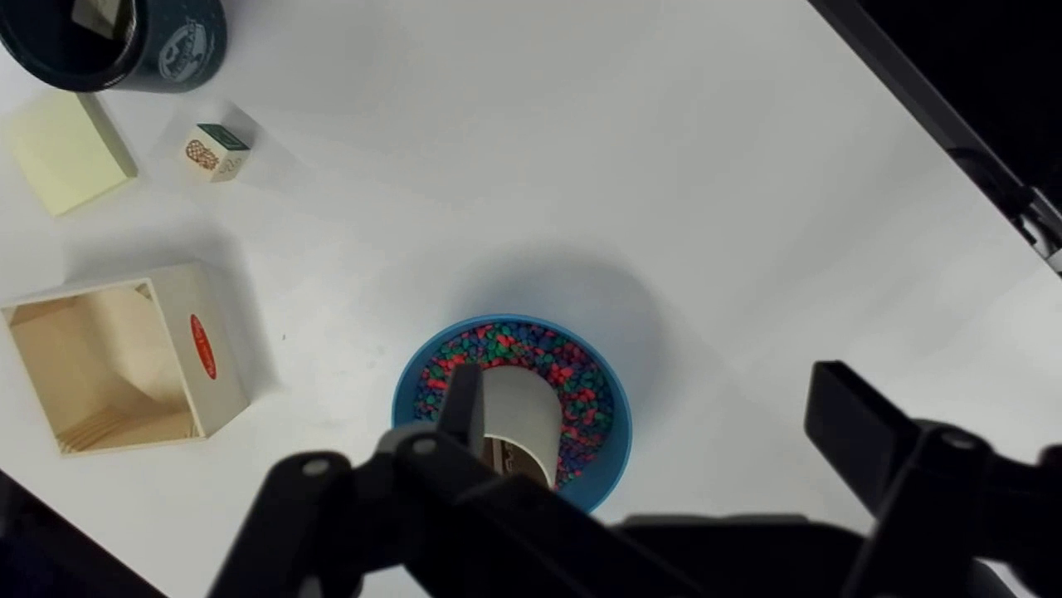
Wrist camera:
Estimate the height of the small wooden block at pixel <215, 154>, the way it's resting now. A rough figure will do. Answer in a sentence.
It's 3 cm tall.
